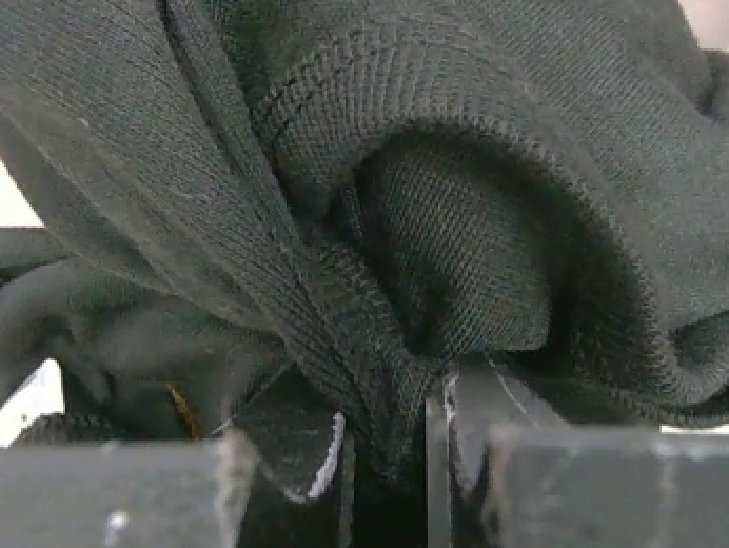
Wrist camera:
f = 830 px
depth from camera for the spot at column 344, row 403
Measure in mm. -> Around 94 millimeters.
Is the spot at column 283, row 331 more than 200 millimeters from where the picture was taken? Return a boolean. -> False
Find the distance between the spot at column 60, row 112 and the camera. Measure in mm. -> Around 84 millimeters.
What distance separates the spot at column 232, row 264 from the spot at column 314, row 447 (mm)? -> Around 21 millimeters.
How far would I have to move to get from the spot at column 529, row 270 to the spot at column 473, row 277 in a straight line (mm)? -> Around 10 millimeters.
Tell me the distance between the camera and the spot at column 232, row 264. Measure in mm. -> Around 89 millimeters.
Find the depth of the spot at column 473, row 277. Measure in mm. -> Around 101 millimeters.
